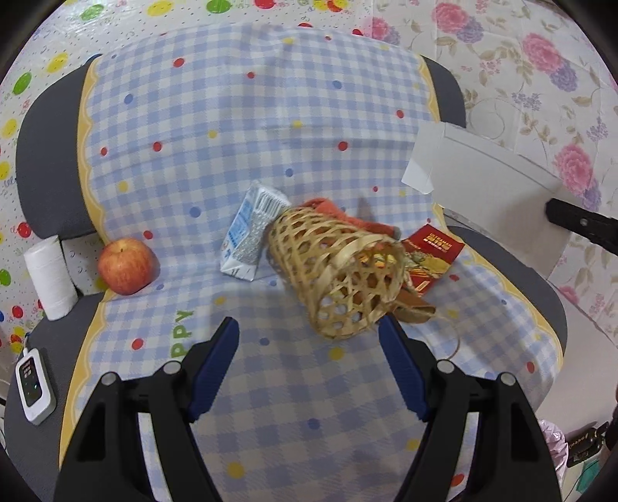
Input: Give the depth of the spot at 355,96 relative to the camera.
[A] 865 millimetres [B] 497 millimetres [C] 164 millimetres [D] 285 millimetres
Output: D
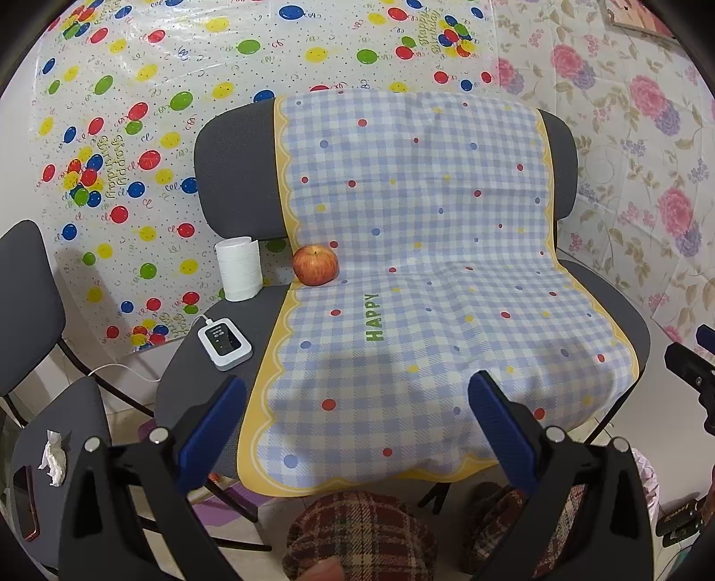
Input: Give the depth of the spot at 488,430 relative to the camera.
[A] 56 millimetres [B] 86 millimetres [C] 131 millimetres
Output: B
